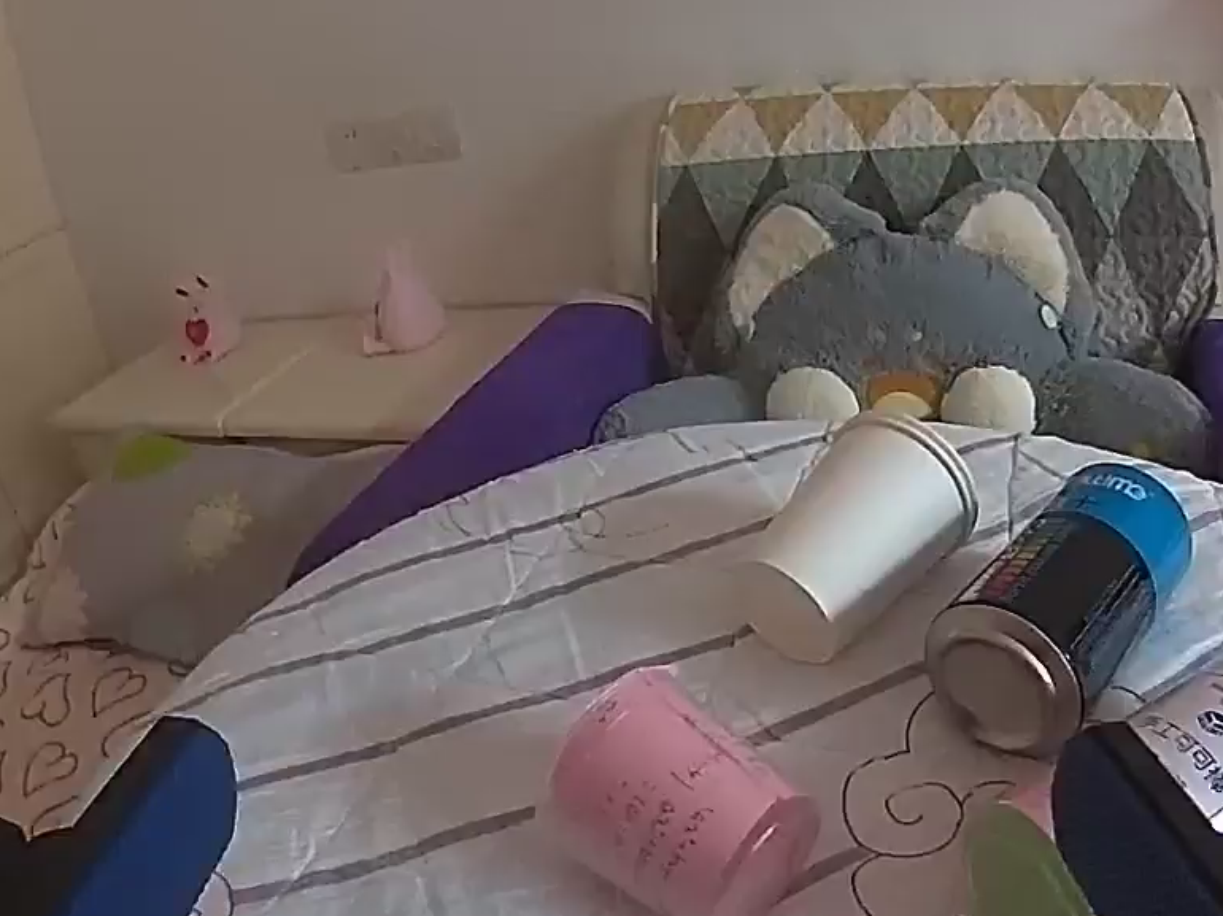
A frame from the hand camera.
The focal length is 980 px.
Question: With view-space z negative in front of the camera, would the cup or the grey plush cat have a z of greater magnitude? Answer the grey plush cat or the cup.
Answer: the grey plush cat

Question: Sweeping upward from the bottom border of the picture, would the grey plush cat be reached after the cup?
Answer: yes

Question: The grey plush cat would fall on which page of a book spread, left or right, if the image is printed as-is?
Answer: right

Question: If you slide a sheet of paper up over the printed photo from its bottom edge, which of the cup or the grey plush cat gets hidden first?
Answer: the cup

